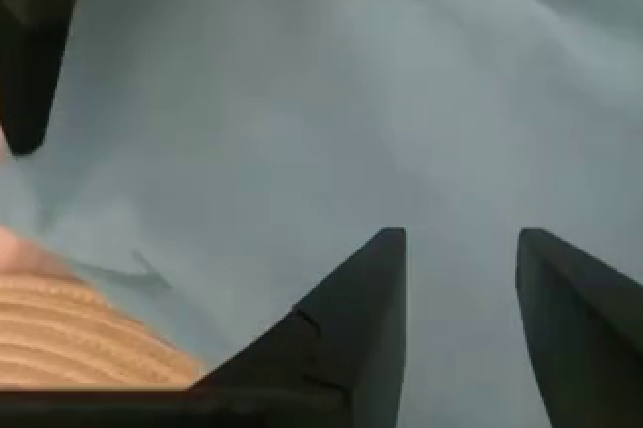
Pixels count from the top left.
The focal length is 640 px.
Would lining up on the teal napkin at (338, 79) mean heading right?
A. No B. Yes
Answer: A
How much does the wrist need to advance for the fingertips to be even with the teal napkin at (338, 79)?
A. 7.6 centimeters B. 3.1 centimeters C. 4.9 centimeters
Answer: A
